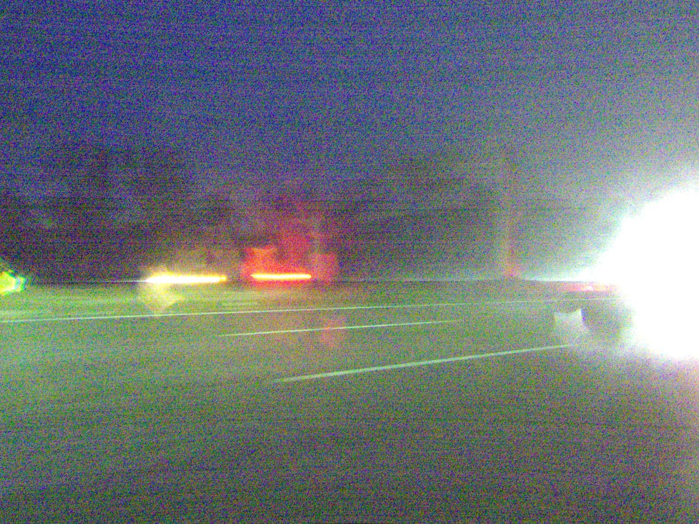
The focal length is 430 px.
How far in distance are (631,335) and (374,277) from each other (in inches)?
461

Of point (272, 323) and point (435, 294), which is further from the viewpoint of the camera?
point (435, 294)

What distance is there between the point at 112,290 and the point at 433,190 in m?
21.4

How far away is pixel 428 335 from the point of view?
8867mm

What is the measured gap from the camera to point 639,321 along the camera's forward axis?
11.6 metres

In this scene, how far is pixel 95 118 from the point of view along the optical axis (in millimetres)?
1293

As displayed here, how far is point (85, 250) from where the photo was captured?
163 ft

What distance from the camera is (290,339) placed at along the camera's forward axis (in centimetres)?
807

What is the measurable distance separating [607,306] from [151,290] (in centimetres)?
1552

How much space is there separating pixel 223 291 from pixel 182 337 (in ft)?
18.8

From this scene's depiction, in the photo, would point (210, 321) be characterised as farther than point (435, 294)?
No

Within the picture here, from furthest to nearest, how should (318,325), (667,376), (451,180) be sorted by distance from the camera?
(451,180), (318,325), (667,376)

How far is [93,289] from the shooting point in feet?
39.2

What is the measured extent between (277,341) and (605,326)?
8.26 metres

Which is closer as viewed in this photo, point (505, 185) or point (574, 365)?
point (574, 365)

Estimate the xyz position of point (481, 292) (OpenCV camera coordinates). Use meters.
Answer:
(5.94, 1.33, 19.17)

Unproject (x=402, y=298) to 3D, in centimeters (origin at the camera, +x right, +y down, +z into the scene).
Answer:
(207, 137, 1674)

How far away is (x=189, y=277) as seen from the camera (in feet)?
52.1

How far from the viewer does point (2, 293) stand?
433 inches

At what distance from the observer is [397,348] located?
7586mm

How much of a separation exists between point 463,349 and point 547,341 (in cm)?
230

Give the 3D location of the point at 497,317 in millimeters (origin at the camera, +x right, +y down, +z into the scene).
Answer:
(4156, 1497, 11969)

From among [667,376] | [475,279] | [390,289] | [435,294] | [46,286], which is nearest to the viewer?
[667,376]
